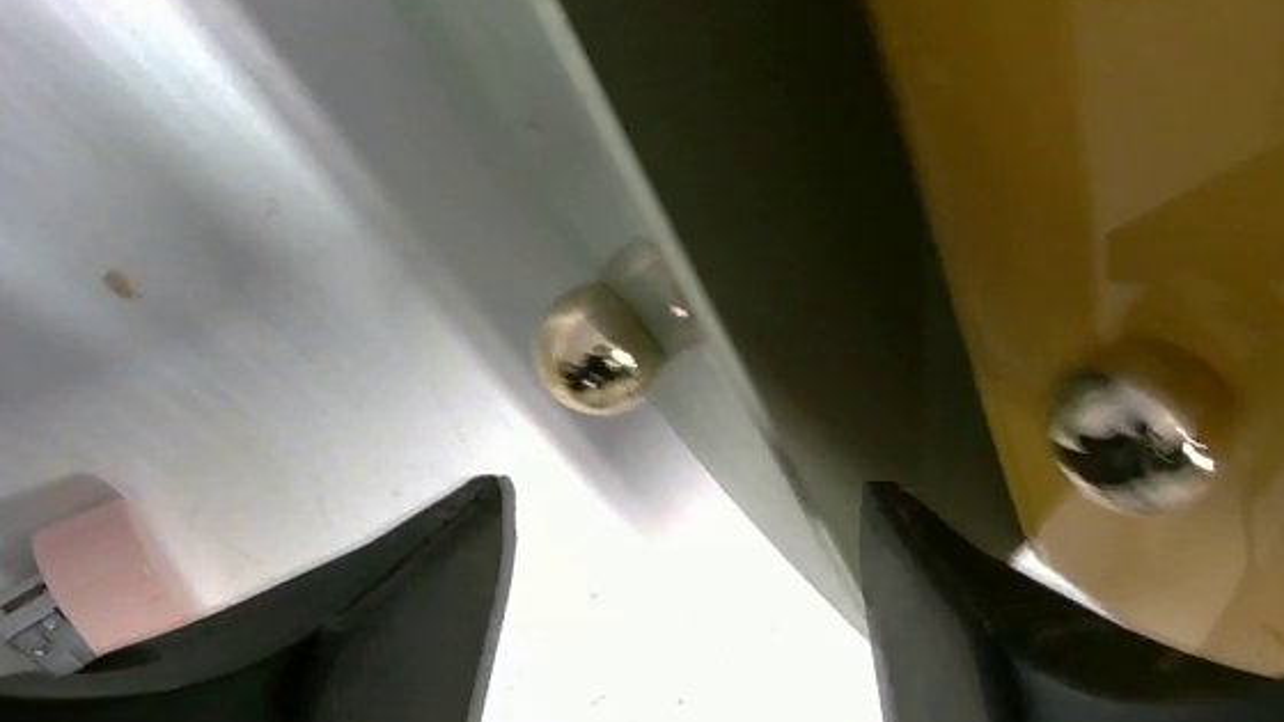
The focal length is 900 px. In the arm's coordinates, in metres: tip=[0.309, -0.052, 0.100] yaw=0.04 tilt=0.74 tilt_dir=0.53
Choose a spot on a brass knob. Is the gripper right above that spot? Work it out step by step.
Brass knob: at (599, 361)
Where the gripper would land: (459, 314)
Gap right in the image ≈ 0.000 m
Gap up in the image ≈ 0.017 m, ignoring height (the point only appears below the landing spot because of the viewpoint)
Image right, in the arm's axes = (cos(yaw), sin(yaw)) = (cos(0.04), sin(0.04)) = (0.999, 0.040)
Image up, in the arm's axes = (-sin(yaw), cos(yaw)) = (-0.040, 0.999)
Move = gap right * image right + gap up * image up = 0.000 * (0.999, 0.040) + 0.017 * (-0.040, 0.999) = (-0.001, 0.017) m
New position = tip + move = (0.309, -0.052) + (-0.001, 0.017) = (0.308, -0.035) m
Length of the move = sqrt((-0.001)^2 + 0.017^2) = 0.017 m
Lined up (within 0.02 m)? 0.017 < 0.02, so yes
